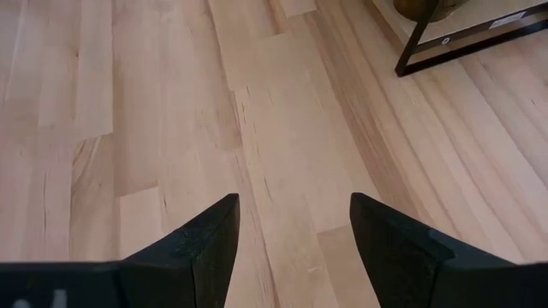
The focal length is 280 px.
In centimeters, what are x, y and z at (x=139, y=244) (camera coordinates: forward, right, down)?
(25.8, -12.3, 8.2)

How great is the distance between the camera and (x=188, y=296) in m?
0.06

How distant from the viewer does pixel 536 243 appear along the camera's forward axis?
0.23 metres

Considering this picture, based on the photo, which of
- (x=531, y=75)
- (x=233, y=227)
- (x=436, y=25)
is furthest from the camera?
(x=531, y=75)

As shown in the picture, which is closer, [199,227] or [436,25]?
[199,227]

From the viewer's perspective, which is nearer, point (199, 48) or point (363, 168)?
point (363, 168)

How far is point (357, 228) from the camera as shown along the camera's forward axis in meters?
0.10

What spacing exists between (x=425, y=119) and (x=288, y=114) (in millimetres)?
141

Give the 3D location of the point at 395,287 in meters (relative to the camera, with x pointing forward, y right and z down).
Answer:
(0.076, 0.034, 0.036)

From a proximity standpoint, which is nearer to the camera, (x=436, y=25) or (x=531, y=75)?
(x=436, y=25)

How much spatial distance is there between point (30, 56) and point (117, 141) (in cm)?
20.7

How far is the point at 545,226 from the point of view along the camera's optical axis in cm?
23.5

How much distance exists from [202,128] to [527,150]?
32.2 cm

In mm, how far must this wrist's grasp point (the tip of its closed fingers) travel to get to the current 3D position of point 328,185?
162

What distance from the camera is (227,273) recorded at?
0.09 metres

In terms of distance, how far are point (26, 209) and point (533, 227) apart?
0.48 meters

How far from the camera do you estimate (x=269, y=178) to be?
0.27 metres

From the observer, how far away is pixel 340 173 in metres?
0.27

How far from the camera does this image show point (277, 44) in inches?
13.43

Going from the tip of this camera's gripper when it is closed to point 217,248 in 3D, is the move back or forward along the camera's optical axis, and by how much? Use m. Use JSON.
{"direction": "back", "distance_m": 0.034}

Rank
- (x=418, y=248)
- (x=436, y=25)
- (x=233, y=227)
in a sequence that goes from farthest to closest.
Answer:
(x=436, y=25) → (x=233, y=227) → (x=418, y=248)

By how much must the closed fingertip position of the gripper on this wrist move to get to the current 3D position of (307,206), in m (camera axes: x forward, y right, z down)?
(0.150, 0.022, 0.029)

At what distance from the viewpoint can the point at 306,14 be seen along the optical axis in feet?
1.18

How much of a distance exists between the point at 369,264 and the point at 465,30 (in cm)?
28.5

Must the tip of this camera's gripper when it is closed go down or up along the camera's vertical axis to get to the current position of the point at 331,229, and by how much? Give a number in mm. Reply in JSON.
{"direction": "down", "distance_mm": 48}

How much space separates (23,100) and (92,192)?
172 mm

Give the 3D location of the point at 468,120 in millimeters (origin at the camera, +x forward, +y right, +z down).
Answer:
(280, 199, -36)
